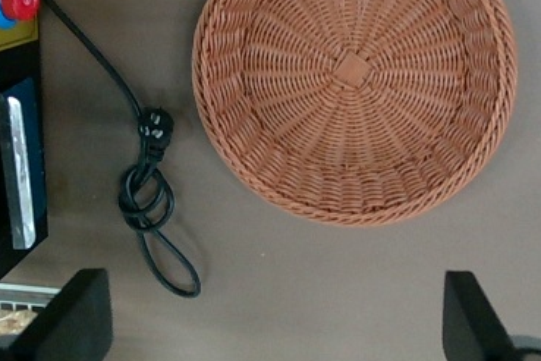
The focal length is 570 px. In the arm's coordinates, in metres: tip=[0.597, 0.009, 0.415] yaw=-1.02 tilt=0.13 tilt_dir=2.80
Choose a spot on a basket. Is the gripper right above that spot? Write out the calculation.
Basket: at (355, 66)
Going straight down, the gripper lands at: (350, 50)
Error right in the image ≈ 0.004 m
Error up in the image ≈ -0.015 m
Image right, in the arm's axes = (cos(yaw), sin(yaw)) = (cos(-1.02), sin(-1.02)) = (0.523, -0.852)
Image up, in the arm's axes = (-sin(yaw), cos(yaw)) = (0.852, 0.523)
Move = error right * image right + error up * image up = 0.004 * (0.523, -0.852) + (-0.015) * (0.852, 0.523) = (-0.011, -0.011) m
Goal = tip + move = (0.597, 0.009) + (-0.011, -0.011) = (0.586, -0.002) m
Distance to move = sqrt((-0.011)^2 + (-0.011)^2) = 0.016 m
Lined up (within 0.02 m)? 0.016 < 0.02, so yes
